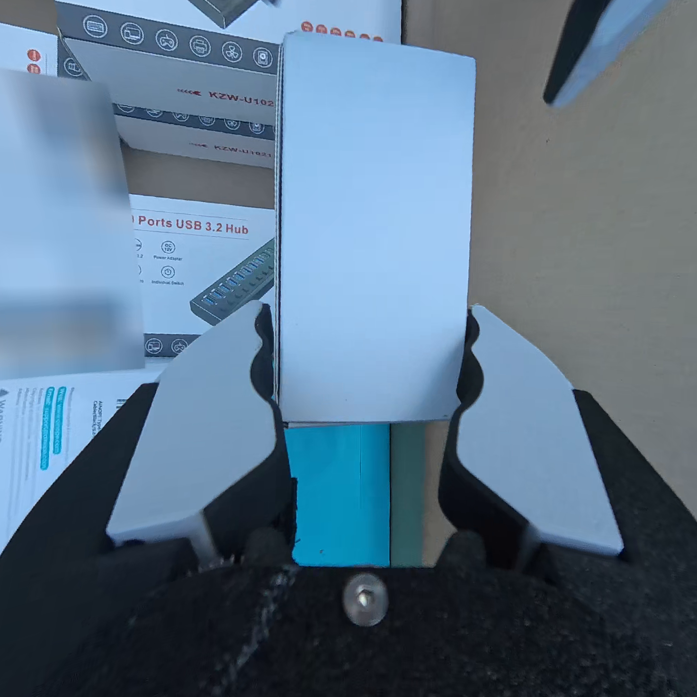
dist the cardboard carton at (651, 276) to the plain white box at (376, 228) - 4.9 inches.
which farther the cardboard carton at (651, 276) or the plain white box at (376, 228) - The cardboard carton.
depth at pixel (647, 423) - 6.2 inches.
estimated 3D distance, pixel (578, 603) to pixel (247, 440) - 2.3 inches.
range to pixel (463, 525) - 2.9 inches.
